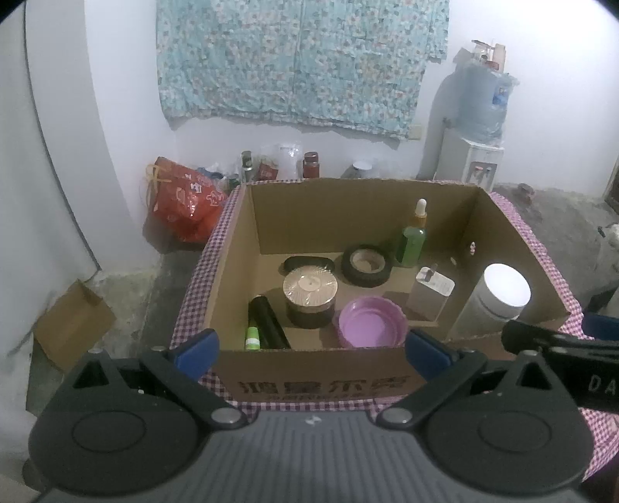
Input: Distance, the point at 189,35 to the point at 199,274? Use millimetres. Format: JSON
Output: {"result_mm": 1311}
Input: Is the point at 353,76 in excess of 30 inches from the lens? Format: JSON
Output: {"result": true}
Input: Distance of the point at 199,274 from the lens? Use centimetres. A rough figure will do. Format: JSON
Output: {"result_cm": 36}
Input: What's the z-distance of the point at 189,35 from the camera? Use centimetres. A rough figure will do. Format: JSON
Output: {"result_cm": 95}
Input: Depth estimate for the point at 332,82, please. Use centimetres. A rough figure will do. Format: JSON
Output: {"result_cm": 124}
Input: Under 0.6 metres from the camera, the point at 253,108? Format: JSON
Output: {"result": false}
